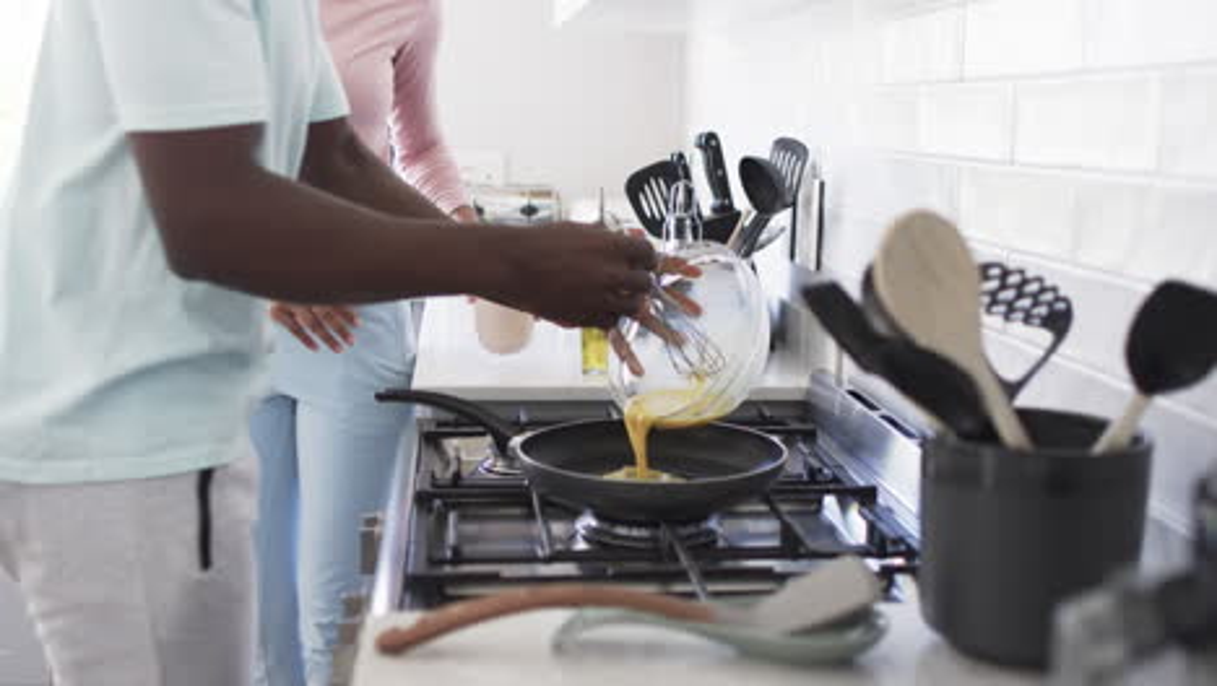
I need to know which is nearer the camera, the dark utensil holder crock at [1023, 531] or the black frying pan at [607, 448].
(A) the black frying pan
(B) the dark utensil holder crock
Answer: (B)
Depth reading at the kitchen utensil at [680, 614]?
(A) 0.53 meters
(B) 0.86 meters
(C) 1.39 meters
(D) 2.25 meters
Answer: (C)
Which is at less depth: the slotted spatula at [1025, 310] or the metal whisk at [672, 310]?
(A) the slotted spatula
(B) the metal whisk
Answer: (A)
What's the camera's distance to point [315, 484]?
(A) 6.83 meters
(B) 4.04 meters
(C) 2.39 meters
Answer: (C)
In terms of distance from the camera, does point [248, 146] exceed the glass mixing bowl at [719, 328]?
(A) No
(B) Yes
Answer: (A)
